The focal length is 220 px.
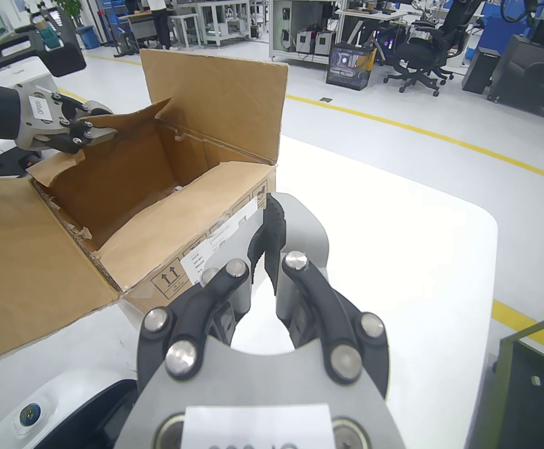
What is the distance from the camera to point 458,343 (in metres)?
0.303

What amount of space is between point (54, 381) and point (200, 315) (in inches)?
30.40

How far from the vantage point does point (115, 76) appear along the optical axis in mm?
2947

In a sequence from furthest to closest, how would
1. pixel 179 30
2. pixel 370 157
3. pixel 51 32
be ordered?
1. pixel 179 30
2. pixel 370 157
3. pixel 51 32

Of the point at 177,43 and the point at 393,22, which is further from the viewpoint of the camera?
the point at 177,43

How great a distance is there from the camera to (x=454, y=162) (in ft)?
5.491

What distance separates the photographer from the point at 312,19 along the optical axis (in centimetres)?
301.4

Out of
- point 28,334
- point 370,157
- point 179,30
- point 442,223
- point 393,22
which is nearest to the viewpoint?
point 28,334

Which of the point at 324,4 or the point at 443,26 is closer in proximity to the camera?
the point at 443,26

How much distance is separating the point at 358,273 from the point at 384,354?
0.331 meters

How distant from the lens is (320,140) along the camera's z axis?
1.849 meters

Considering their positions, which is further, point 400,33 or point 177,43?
point 177,43

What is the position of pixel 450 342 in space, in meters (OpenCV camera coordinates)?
(0.251, 0.167, 0.304)

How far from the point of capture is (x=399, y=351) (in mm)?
299

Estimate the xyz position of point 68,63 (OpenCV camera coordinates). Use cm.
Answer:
(-20.3, -16.0, 18.8)

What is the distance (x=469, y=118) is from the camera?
2191 millimetres

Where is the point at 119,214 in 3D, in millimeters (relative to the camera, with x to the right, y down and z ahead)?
(-286, -17, 390)

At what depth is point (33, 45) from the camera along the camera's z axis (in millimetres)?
165

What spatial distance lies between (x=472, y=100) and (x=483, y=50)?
767 mm

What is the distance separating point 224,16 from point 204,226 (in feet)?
19.332

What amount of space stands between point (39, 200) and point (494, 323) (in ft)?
4.909

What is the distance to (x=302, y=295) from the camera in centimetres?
8.0

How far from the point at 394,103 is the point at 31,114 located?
9.854ft
